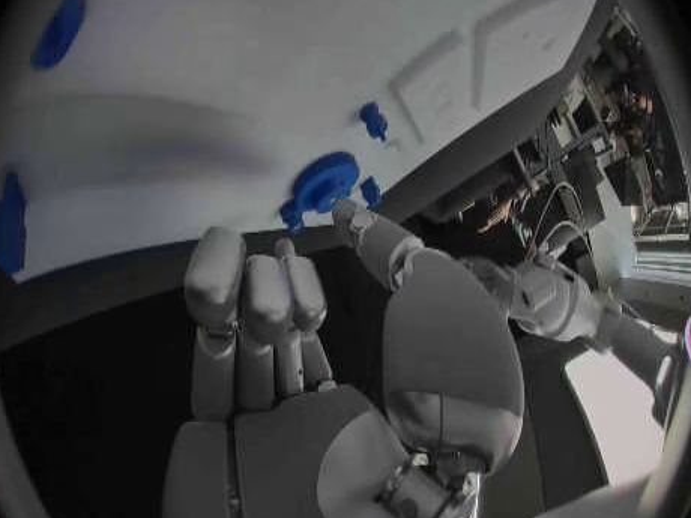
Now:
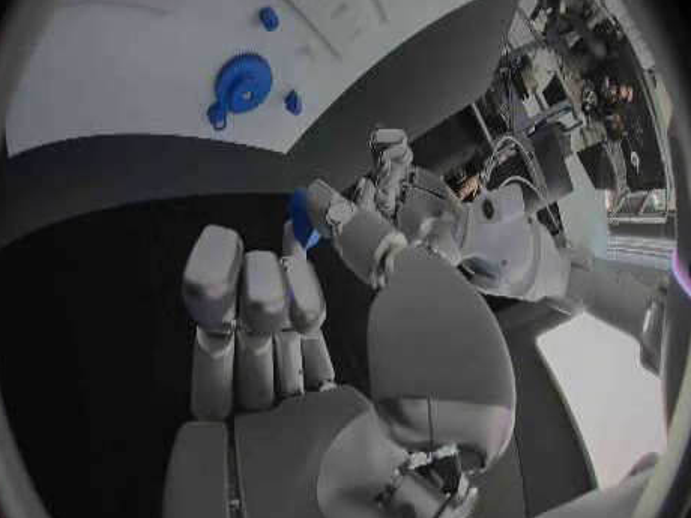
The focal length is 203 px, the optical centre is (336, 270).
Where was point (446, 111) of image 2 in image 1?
[492, 159]
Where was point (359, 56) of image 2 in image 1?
[441, 139]
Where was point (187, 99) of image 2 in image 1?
[259, 202]
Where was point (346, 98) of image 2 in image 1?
[415, 173]
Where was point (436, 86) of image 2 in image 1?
[491, 145]
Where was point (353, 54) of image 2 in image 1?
[437, 139]
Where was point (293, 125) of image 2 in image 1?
hidden
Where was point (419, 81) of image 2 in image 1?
[480, 145]
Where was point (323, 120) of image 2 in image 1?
[389, 194]
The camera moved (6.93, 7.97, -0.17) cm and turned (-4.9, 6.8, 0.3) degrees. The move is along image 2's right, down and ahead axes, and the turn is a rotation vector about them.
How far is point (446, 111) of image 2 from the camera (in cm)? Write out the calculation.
Match in image 1: (492, 159)
Lens distortion: too large to triangulate
Estimated depth ≈ 48.9 cm
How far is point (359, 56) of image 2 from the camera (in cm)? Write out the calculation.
Match in image 1: (441, 139)
Lens distortion: too large to triangulate
Estimated depth ≈ 20.5 cm
